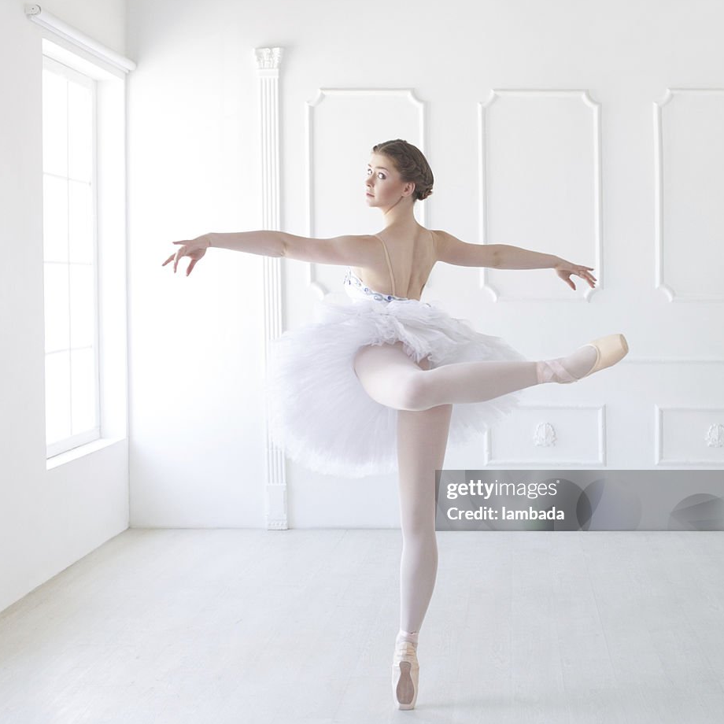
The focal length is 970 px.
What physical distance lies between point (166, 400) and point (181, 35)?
1944mm

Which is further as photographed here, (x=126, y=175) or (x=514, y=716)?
(x=126, y=175)

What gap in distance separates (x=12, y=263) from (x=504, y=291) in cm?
246

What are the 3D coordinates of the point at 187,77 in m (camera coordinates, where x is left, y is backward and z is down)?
(0.92, -5.16, -1.51)

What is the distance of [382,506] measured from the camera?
17.0 ft

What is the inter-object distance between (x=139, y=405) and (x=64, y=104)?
159 cm

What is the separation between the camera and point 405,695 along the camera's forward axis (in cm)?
280

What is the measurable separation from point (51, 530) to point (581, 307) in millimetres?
2837

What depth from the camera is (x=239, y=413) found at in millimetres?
5198

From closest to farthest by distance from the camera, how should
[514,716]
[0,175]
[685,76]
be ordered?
[514,716] → [0,175] → [685,76]

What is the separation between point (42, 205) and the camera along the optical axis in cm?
421

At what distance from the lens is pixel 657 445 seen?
5.10m

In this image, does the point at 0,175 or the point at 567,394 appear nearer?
the point at 0,175

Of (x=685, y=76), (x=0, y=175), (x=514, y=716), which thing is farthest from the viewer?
(x=685, y=76)

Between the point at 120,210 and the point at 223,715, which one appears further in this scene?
the point at 120,210

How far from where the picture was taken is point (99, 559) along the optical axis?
4.57 m

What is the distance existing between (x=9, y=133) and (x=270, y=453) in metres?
2.11

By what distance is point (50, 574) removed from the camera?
13.9 ft

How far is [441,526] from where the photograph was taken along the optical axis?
5112 millimetres

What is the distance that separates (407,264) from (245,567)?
2053mm

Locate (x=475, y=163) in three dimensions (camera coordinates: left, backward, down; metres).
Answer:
(-0.59, -5.08, -1.04)

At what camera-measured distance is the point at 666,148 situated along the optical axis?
504 centimetres

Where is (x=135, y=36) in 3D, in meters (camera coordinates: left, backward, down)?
(1.20, -5.16, -1.72)
